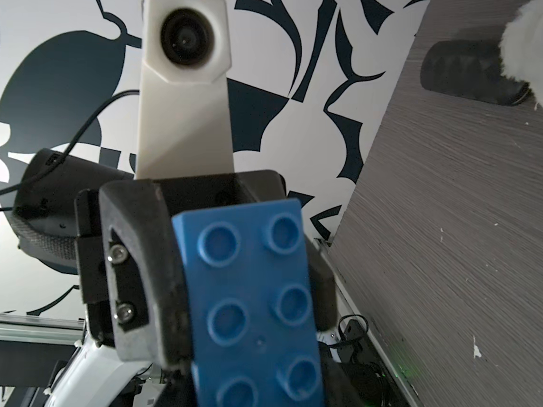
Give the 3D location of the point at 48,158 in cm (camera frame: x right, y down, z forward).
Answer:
(-14.5, -2.8, 20.4)

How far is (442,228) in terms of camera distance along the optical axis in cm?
41.3

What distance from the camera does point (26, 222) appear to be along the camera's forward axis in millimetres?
196

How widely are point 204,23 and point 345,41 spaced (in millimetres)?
505

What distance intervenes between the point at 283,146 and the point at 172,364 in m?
0.566

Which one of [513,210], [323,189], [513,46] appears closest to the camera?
[513,46]

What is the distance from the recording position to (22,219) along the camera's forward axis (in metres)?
0.195

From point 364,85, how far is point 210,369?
605 millimetres

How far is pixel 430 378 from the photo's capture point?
1.290 ft

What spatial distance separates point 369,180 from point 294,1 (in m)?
0.315

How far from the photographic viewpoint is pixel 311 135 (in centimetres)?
61.9

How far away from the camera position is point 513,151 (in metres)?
0.342

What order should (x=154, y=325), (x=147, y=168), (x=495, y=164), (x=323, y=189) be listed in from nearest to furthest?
(x=154, y=325), (x=147, y=168), (x=495, y=164), (x=323, y=189)

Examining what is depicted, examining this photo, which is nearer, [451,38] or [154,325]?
[154,325]

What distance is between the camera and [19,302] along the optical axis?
2.236 ft

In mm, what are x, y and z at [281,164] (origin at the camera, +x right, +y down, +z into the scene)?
(20, -73, 636)

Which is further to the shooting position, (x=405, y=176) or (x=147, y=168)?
(x=405, y=176)

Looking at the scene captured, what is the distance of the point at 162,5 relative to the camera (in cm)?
12.1

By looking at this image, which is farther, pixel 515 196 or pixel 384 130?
pixel 384 130

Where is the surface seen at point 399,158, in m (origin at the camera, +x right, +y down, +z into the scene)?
(0.203, -0.067, 0.509)

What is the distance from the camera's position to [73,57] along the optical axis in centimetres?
51.2

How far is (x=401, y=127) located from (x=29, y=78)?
61.6cm

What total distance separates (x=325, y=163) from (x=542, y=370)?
1.429 ft
